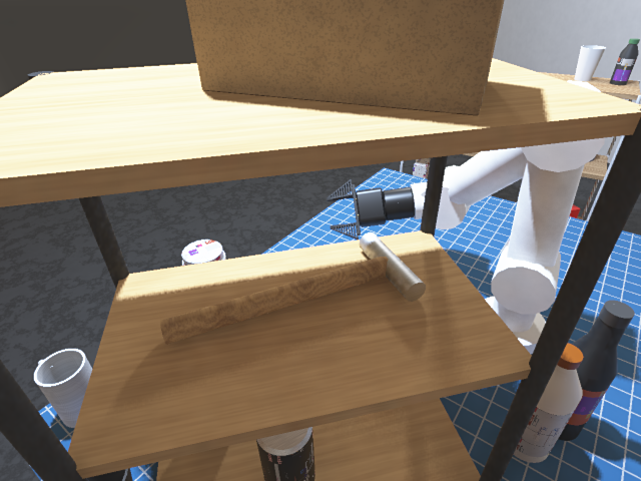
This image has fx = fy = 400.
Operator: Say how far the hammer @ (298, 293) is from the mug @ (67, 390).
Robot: Going straight from the hammer @ (298, 293) to the mug @ (67, 390) covers 38.5 centimeters.
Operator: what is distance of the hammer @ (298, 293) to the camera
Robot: The hammer @ (298, 293) lies at roughly 43.6 centimeters from the camera.
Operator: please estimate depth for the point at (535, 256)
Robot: The distance from the camera to the point at (535, 256) is 60.5 centimeters.
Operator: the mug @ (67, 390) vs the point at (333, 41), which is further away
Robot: Between the point at (333, 41) and the mug @ (67, 390), the one that lies farther from the camera is the mug @ (67, 390).
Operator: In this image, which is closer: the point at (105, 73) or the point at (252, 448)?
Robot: Weighing the point at (105, 73) against the point at (252, 448) for camera distance, the nearer is the point at (105, 73).
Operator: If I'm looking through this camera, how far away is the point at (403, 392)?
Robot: The estimated depth of the point at (403, 392) from the camera is 35.5 centimeters.
